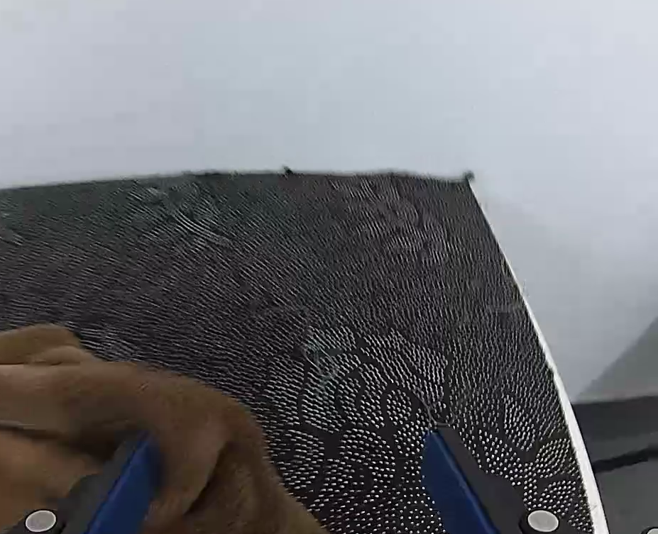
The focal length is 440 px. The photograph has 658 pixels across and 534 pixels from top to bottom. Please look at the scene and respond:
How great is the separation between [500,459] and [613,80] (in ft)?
1.037

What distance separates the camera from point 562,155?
345 millimetres

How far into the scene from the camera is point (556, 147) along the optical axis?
340mm

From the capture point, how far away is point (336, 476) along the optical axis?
17.4 centimetres

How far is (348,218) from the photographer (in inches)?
12.12

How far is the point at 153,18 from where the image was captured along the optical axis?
0.793 ft

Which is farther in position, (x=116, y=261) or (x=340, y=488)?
(x=116, y=261)

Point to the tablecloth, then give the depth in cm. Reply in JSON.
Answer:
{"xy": [320, 279], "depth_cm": 26.1}

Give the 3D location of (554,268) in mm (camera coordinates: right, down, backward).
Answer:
(255, -4, -450)

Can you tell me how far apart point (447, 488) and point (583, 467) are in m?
0.151

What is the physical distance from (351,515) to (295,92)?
269 millimetres

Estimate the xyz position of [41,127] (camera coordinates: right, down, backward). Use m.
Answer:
(-0.224, -0.119, -0.282)

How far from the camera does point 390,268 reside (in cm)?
27.5

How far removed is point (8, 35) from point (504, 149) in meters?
0.400

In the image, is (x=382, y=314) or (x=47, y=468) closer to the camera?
(x=47, y=468)

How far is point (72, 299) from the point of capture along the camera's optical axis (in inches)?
8.91

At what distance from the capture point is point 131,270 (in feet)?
0.816

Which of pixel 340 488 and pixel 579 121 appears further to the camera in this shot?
pixel 579 121
